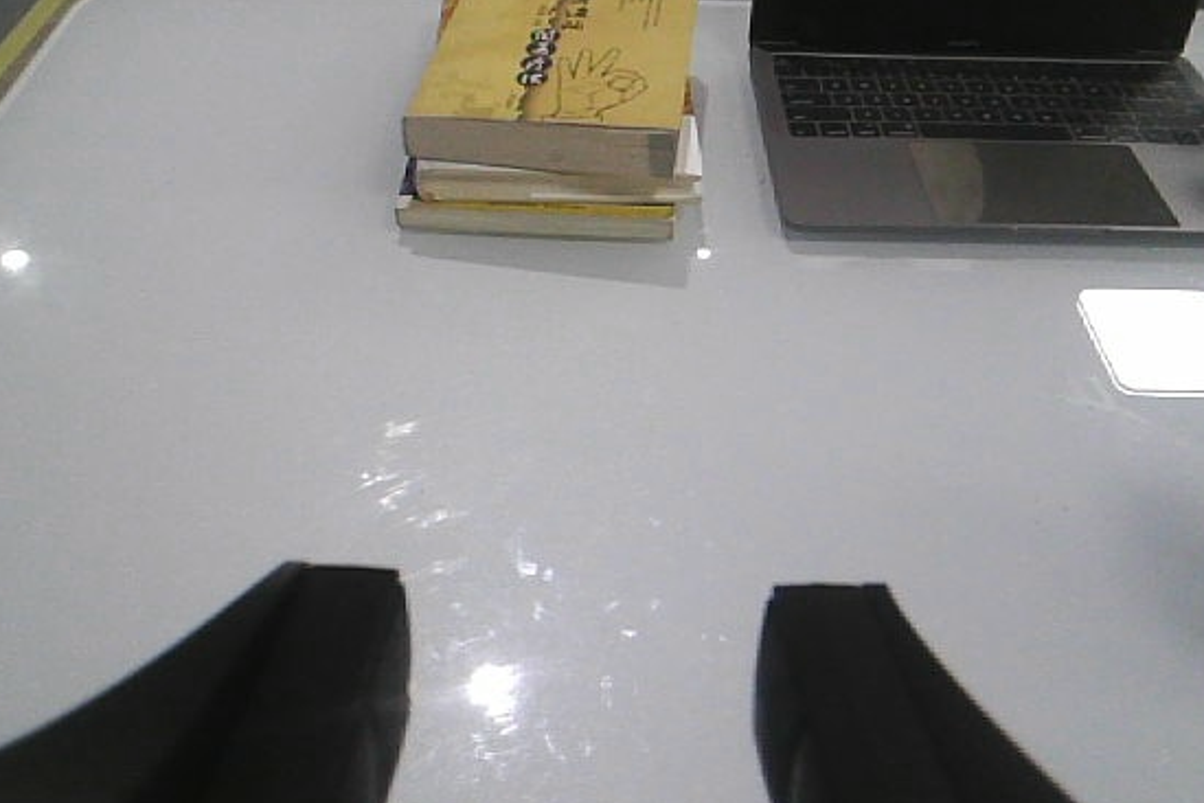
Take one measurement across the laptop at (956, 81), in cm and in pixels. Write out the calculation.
True span ≈ 30.0 cm
Edges: (753, 81), (1202, 81)
Span in pixels = 1202 - 753 = 449 px
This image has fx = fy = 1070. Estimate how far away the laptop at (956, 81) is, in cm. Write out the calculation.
Depth = focal length * true span / span in pixels = 1070 * 30.0 / 449 = 71.5 cm
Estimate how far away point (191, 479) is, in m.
0.463
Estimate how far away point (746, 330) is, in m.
0.543
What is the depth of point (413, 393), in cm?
50.3
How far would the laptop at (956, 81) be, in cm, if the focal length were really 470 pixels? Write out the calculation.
Depth = focal length * true span / span in pixels = 470 * 30.0 / 449 = 31.4 cm
